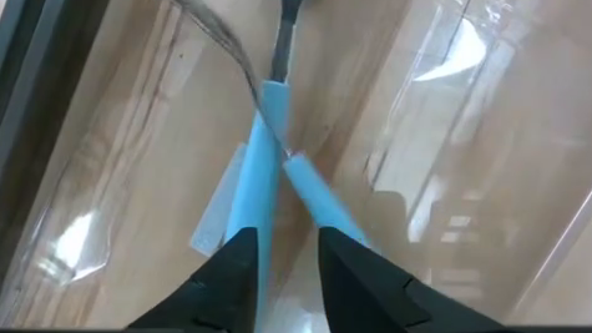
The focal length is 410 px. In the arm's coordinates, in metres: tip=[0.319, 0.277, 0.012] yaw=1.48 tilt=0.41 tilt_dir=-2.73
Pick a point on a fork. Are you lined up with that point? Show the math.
Fork: pixel (317, 193)
Spot straight below the gripper: (293, 243)
Error right in the picture ≈ 0.007 m
Error up in the picture ≈ 0.015 m
Picture right, in the arm's axes = (cos(yaw), sin(yaw)) = (cos(1.48), sin(1.48)) = (0.091, 0.996)
Picture up, in the arm's axes = (-sin(yaw), cos(yaw)) = (-0.996, 0.091)
Move = error right * picture right + error up * picture up = 0.007 * (0.091, 0.996) + 0.015 * (-0.996, 0.091) = (-0.014, 0.008) m
Target = tip + move = (0.319, 0.277) + (-0.014, 0.008) = (0.305, 0.285) m
Length of the move = sqrt((-0.014)^2 + 0.008^2) = 0.016 m
Lined up (within 0.02 m)? 0.016 < 0.02, so yes
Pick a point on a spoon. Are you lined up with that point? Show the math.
Spoon: pixel (271, 130)
Spot straight below the gripper: (293, 243)
Error right in the picture ≈ -0.006 m
Error up in the picture ≈ 0.032 m
Picture right, in the arm's axes = (cos(yaw), sin(yaw)) = (cos(1.48), sin(1.48)) = (0.091, 0.996)
Picture up, in the arm's axes = (-sin(yaw), cos(yaw)) = (-0.996, 0.091)
Move = error right * picture right + error up * picture up = -0.006 * (0.091, 0.996) + 0.032 * (-0.996, 0.091) = (-0.032, -0.003) m
Target = tip + move = (0.319, 0.277) + (-0.032, -0.003) = (0.287, 0.274) m
Length of the move = sqrt((-0.032)^2 + (-0.003)^2) = 0.032 m
Lined up (within 0.02 m)? 0.032 >= 0.02, so no
